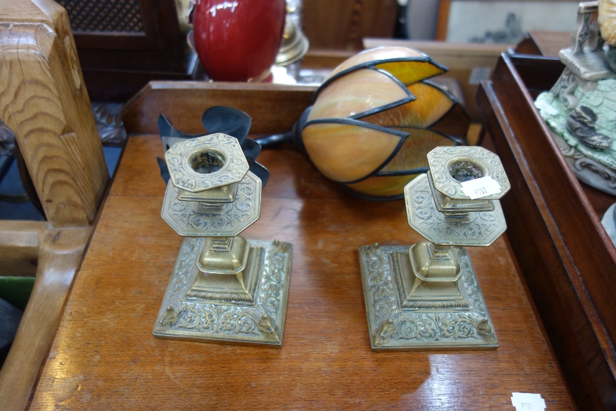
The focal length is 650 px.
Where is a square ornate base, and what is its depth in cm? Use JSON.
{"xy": [421, 312], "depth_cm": 56.9}
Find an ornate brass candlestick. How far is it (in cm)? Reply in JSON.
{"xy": [217, 249], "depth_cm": 55.4}
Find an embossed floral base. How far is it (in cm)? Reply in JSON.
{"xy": [228, 312], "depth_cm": 56.5}
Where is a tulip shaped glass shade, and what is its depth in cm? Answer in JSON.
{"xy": [381, 121], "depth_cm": 66.5}
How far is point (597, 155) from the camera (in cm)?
61.1
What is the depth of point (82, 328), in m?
0.56
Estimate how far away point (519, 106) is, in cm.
65.1
